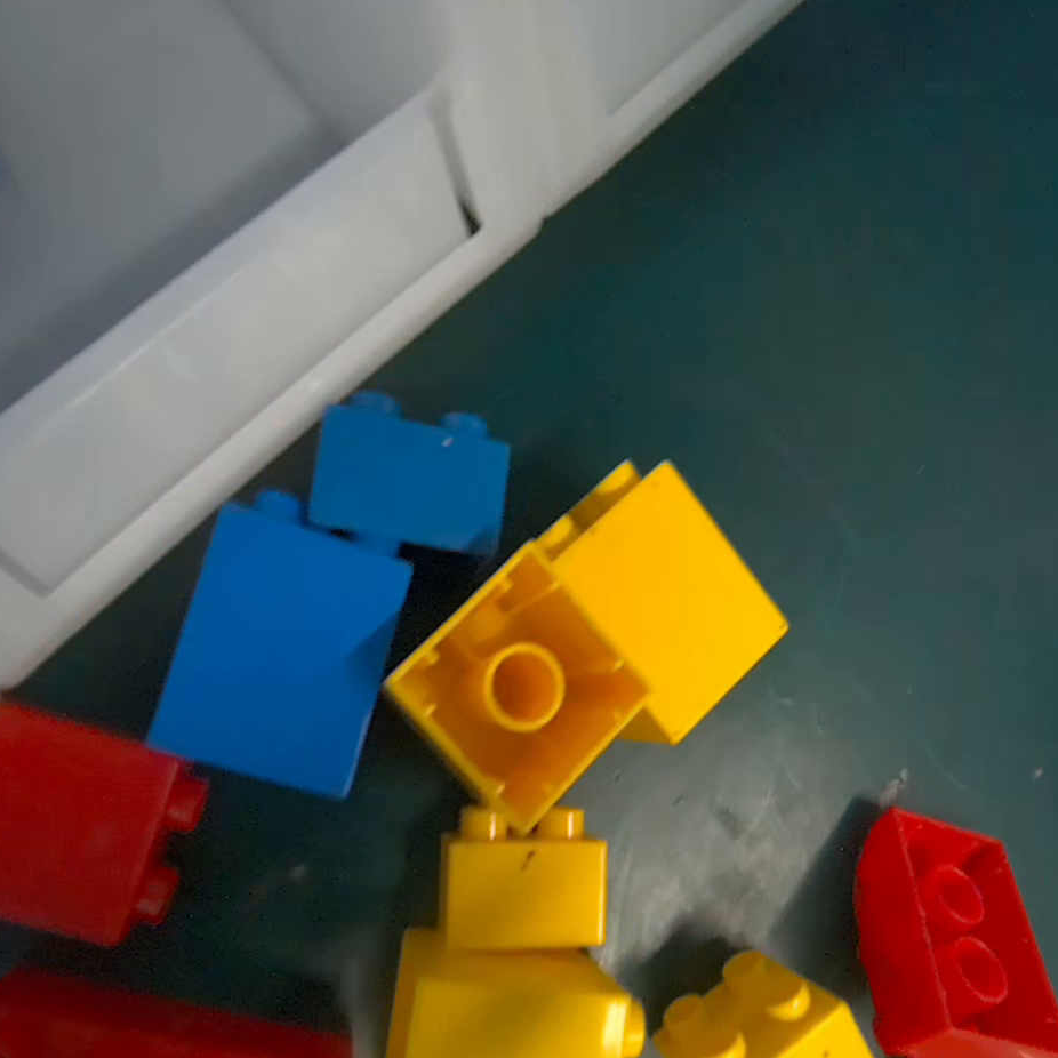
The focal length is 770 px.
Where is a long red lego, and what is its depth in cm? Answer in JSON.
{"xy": [967, 1009], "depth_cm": 16.1}
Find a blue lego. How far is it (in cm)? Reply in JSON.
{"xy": [274, 676], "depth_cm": 12.5}
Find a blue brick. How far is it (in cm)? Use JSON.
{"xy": [411, 481], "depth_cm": 13.1}
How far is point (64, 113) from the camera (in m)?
0.146
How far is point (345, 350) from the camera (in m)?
0.119
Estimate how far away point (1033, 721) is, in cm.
19.6
